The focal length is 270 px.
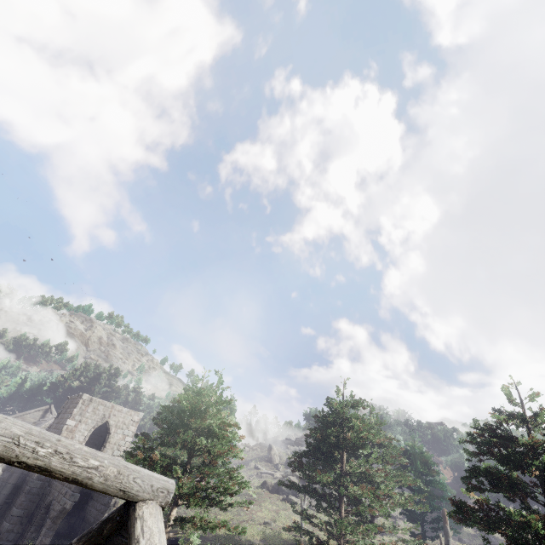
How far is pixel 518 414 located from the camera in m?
11.6

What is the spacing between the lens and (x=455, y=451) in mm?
75500

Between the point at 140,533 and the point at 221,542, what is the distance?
24871 millimetres

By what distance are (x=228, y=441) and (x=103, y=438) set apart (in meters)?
25.7

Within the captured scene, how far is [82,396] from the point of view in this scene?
955 inches

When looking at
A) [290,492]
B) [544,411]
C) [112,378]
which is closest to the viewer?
[544,411]

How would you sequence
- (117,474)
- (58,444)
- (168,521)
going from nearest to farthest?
(58,444)
(117,474)
(168,521)

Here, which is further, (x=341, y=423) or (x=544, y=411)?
(x=341, y=423)

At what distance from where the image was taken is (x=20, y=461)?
3561mm

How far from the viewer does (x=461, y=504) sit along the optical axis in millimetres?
10914

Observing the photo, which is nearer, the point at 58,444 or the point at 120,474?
the point at 58,444

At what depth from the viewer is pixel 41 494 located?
20.6 meters

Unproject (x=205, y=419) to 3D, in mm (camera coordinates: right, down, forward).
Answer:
(-3191, 7012, 13008)

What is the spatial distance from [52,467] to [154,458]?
24.9 ft

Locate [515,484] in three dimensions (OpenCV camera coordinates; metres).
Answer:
(9.05, 7.88, 10.15)

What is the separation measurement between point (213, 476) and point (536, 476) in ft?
39.8

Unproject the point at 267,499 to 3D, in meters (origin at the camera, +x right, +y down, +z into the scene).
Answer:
(-0.62, 30.24, 36.31)

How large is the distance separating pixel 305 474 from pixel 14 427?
16.8 metres

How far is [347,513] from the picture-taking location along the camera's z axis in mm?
17797

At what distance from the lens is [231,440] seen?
12.0 meters

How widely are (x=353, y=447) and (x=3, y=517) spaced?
1026 inches

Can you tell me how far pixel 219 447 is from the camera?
34.8 feet

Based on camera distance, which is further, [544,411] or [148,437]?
[148,437]
